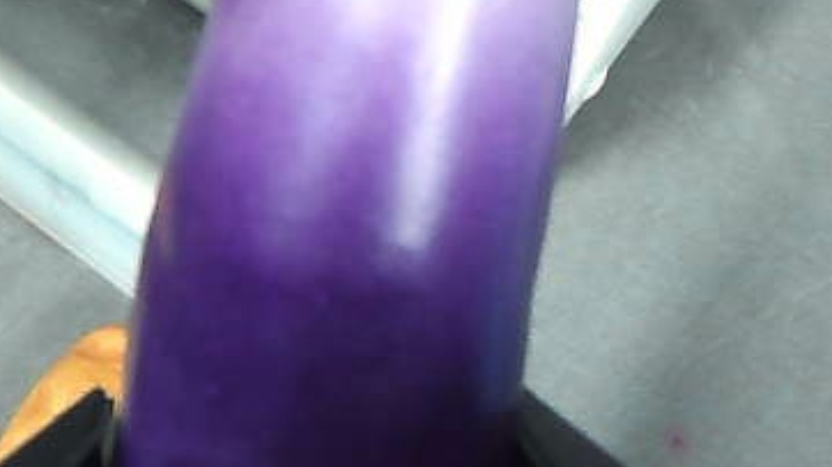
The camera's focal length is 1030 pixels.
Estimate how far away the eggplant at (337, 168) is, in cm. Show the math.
Real size ≈ 3.3 cm
Endpoints: (173, 147), (549, 197)
Size in pixels = sqrt((549 - 173)^2 + (197 - 147)^2) = 379 px
Distance from the camera = focal length * real size / size in pixels = 1030 * 3.3 / 379 = 9.0 cm
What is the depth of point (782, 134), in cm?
53.3
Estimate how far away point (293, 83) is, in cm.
8.3
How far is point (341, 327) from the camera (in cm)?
8.1
